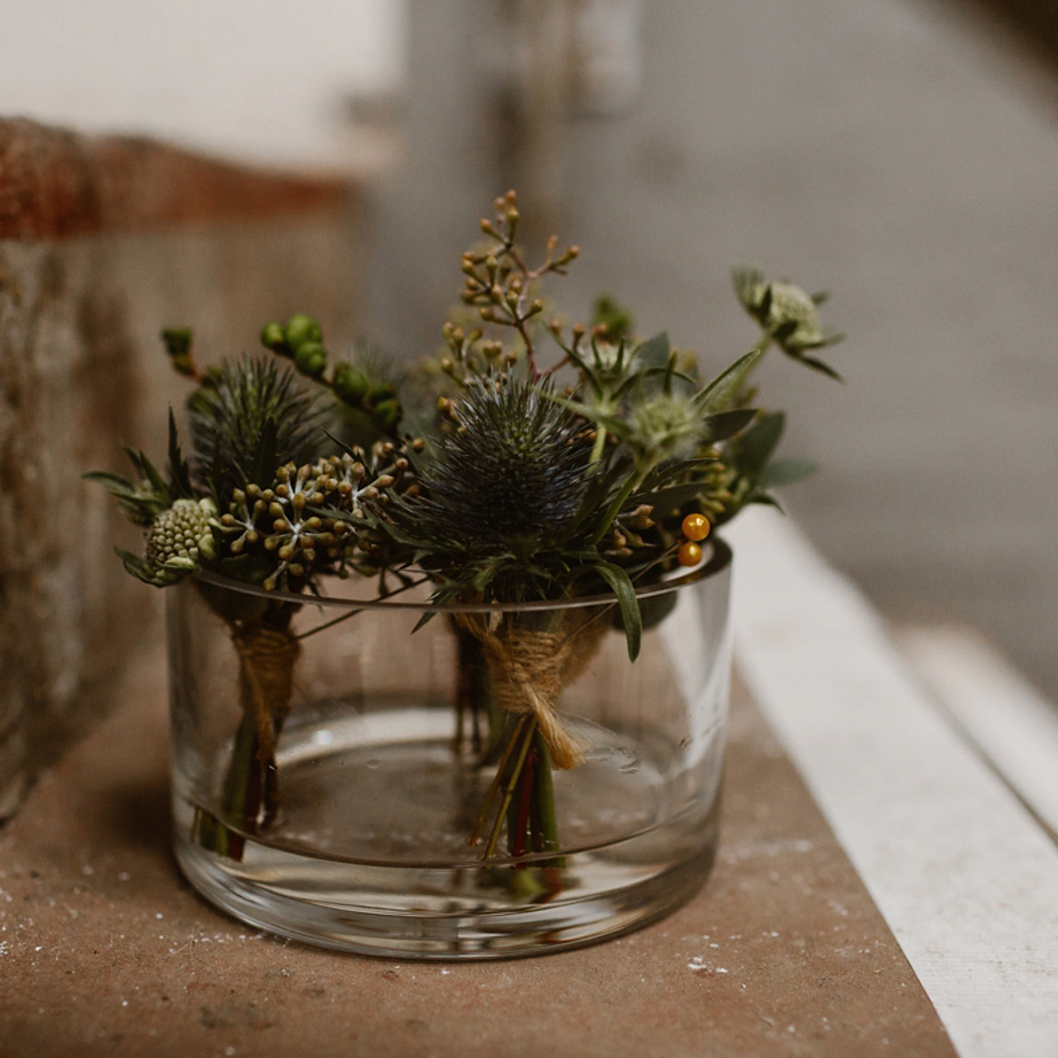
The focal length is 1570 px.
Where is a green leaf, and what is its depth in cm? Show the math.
Position in the image: (625, 603)
Edge pixels: (610, 562), (641, 652)
Apparent span = sqrt((641 - 610)^2 + (652 - 562)^2) = 95 px
Physical span: about 1.9 cm
Distance from the camera = focal length * physical span / apparent span = 1570 * 1.9 / 95 = 31.4 cm
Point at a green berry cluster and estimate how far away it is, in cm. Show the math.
Position in the image: (314, 514)
Edge pixels: (229, 553), (420, 447)
Apparent span = sqrt((420 - 229)^2 + (553 - 447)^2) = 218 px
Physical span: about 4.6 cm
Distance from the camera = focal length * physical span / apparent span = 1570 * 4.6 / 218 = 33.1 cm
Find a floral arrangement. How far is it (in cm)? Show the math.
Position in the image: (459, 500)
Edge pixels: (138, 578), (825, 367)
Apparent span = sqrt((825 - 138)^2 + (578 - 367)^2) = 719 px
Physical span: about 15.4 cm
Distance from the camera = focal length * physical span / apparent span = 1570 * 15.4 / 719 = 33.6 cm
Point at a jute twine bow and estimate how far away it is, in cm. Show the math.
Position in the image: (538, 673)
Edge pixels: (508, 614), (578, 764)
Apparent span = sqrt((578 - 508)^2 + (764 - 614)^2) = 166 px
Physical span: about 3.4 cm
Distance from the camera = focal length * physical span / apparent span = 1570 * 3.4 / 166 = 32.2 cm
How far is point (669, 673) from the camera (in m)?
0.36
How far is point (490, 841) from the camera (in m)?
0.33
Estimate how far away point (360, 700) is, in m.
0.35
